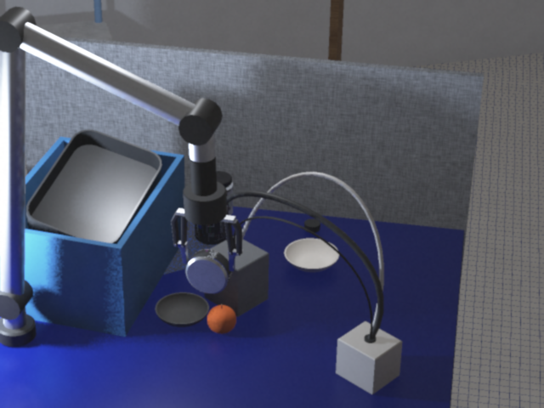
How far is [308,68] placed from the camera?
3330mm

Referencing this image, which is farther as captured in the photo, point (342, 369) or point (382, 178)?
point (382, 178)

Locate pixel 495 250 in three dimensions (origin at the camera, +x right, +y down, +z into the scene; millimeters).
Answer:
(765, 158, 4478)

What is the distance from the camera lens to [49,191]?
284.6cm

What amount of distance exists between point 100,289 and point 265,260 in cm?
35.9

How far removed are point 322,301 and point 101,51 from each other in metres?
0.986

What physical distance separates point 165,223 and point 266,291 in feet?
0.891

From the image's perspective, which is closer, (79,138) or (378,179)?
(79,138)

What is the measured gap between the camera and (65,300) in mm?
2733

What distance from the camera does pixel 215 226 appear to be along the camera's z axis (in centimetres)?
301.1

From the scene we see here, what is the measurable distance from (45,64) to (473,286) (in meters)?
1.638

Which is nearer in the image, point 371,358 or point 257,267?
point 371,358

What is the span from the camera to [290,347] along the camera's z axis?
8.923 feet

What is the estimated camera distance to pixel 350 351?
2588 millimetres

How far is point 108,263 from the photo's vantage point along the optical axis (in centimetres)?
265.2

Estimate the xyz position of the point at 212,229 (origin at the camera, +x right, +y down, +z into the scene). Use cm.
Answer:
(-13.8, 6.0, 301.4)

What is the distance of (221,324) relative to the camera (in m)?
2.721
